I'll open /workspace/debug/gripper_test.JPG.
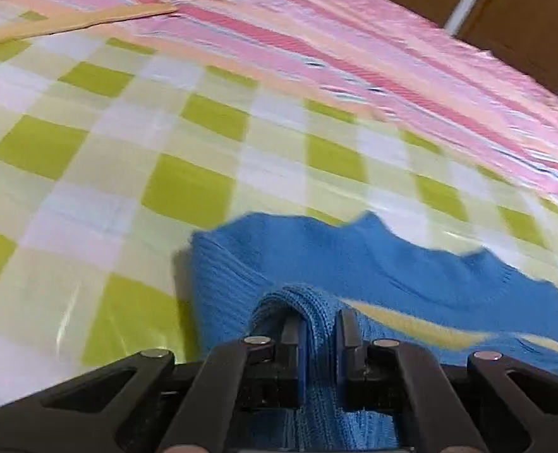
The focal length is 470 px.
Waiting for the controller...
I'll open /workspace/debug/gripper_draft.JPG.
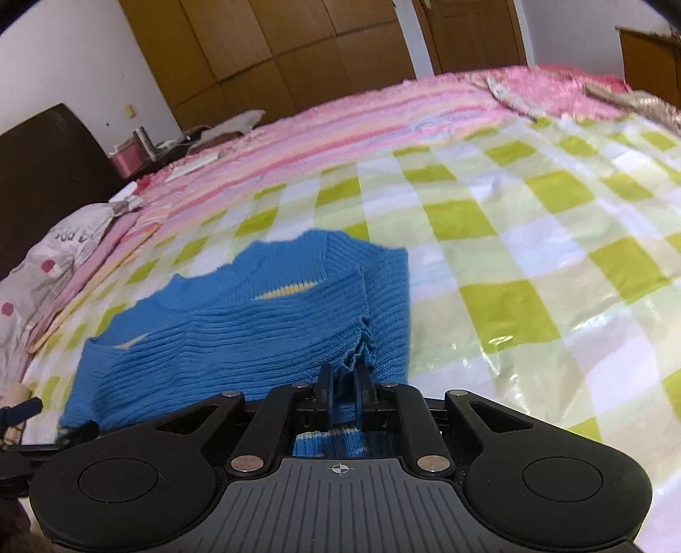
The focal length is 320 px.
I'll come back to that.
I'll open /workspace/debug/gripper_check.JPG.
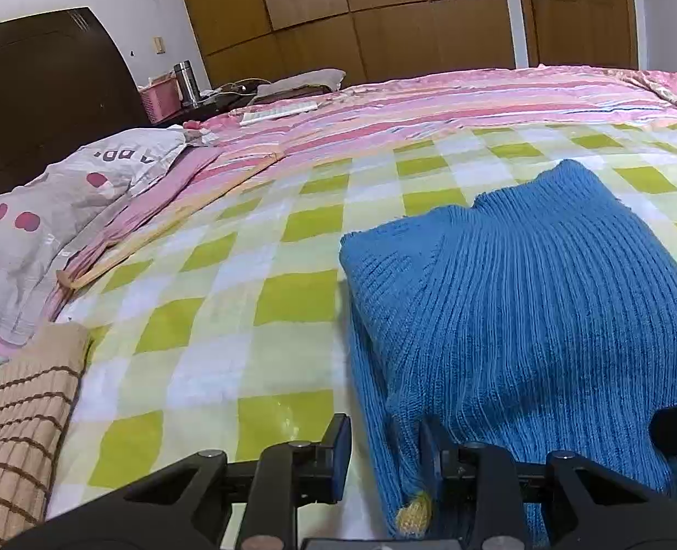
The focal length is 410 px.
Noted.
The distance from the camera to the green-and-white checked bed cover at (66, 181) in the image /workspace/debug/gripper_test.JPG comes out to 27.4 cm.
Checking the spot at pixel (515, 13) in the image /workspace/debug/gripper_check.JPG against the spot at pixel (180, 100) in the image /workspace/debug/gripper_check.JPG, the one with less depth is the spot at pixel (180, 100) in the image /workspace/debug/gripper_check.JPG.
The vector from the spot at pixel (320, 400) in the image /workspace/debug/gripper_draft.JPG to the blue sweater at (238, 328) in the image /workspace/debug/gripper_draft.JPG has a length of 14.0 cm.
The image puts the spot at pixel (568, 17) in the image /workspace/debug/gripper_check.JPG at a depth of 208.1 cm.
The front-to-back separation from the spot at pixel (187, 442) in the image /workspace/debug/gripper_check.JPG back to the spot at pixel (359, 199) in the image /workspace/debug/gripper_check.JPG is 19.6 cm.
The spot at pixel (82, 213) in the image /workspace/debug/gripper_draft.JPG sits 66.9 cm from the camera.
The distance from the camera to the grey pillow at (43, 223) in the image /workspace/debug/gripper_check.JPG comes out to 43.3 cm.
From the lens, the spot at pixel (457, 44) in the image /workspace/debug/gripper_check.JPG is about 190.9 cm away.
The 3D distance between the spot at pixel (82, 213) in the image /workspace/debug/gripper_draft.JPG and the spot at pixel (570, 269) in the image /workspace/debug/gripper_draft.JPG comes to 105.6 cm.
